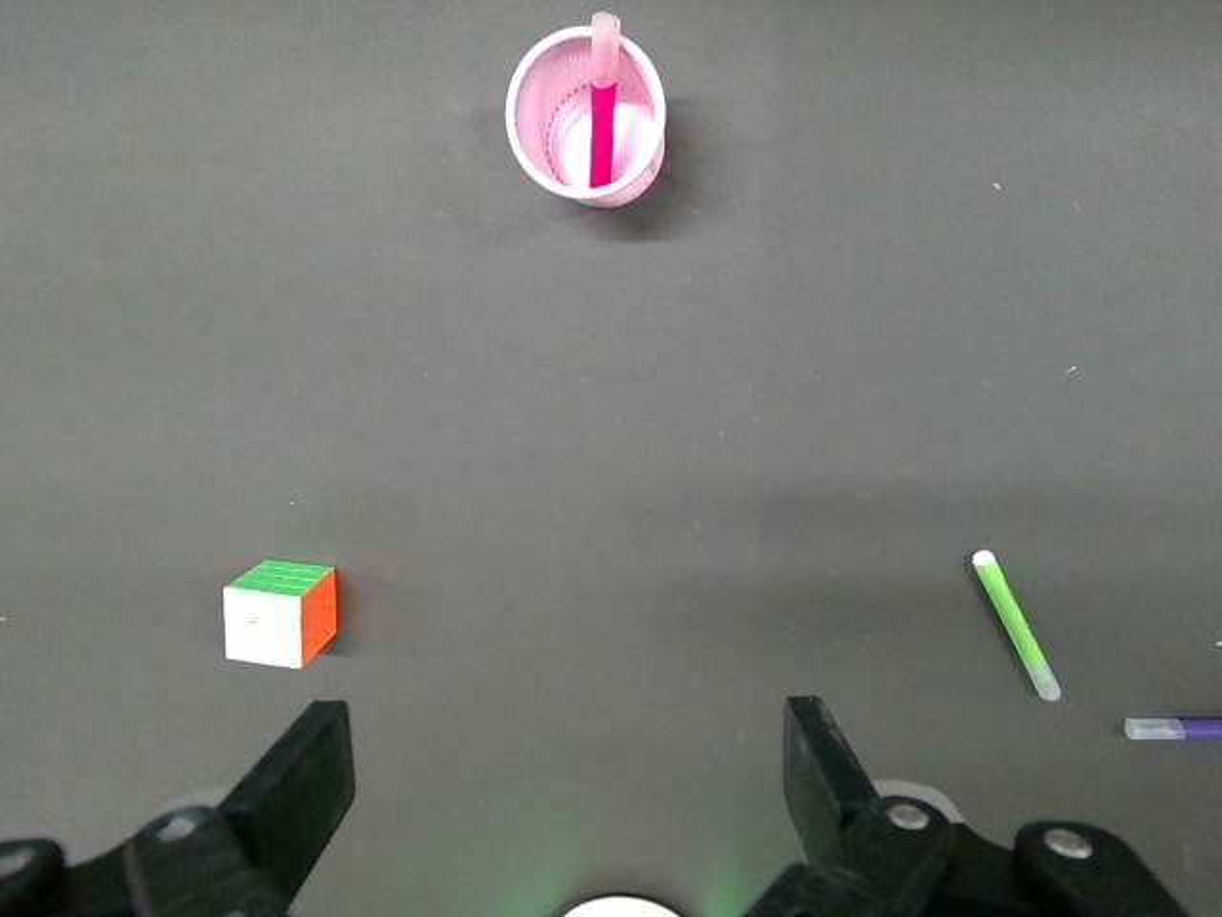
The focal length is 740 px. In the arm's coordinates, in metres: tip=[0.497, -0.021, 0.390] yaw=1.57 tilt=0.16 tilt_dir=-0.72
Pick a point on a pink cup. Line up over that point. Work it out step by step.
Pink cup: at (548, 86)
Where the gripper would land: (658, 440)
Offset right in the image ≈ -0.061 m
Offset up in the image ≈ 0.229 m
Image right, in the arm's axes = (cos(yaw), sin(yaw)) = (cos(1.57), sin(1.57)) = (0.001, 1.000)
Image up, in the arm's axes = (-sin(yaw), cos(yaw)) = (-1.000, 0.001)
Move = offset right · image right + offset up · image up = -0.061 · (0.001, 1.000) + 0.229 · (-1.000, 0.001) = (-0.229, -0.061) m
Goal = tip + move = (0.497, -0.021) + (-0.229, -0.061) = (0.268, -0.082) m
Length of the move = √((-0.229)² + (-0.061)²) = 0.237 m
Lined up before moving (within 0.02 m)? 0.237 ≥ 0.02, so no
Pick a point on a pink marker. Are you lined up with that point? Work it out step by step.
Pink marker: at (604, 48)
Where the gripper would land: (658, 440)
Offset right in the image ≈ -0.021 m
Offset up in the image ≈ 0.235 m
Image right, in the arm's axes = (cos(yaw), sin(yaw)) = (cos(1.57), sin(1.57)) = (0.001, 1.000)
Image up, in the arm's axes = (-sin(yaw), cos(yaw)) = (-1.000, 0.001)
Move = offset right · image right + offset up · image up = -0.021 · (0.001, 1.000) + 0.235 · (-1.000, 0.001) = (-0.235, -0.021) m
Goal = tip + move = (0.497, -0.021) + (-0.235, -0.021) = (0.262, -0.042) m
Length of the move = √((-0.235)² + (-0.021)²) = 0.236 m
Lined up (within 0.02 m)? 0.236 ≥ 0.02, so no
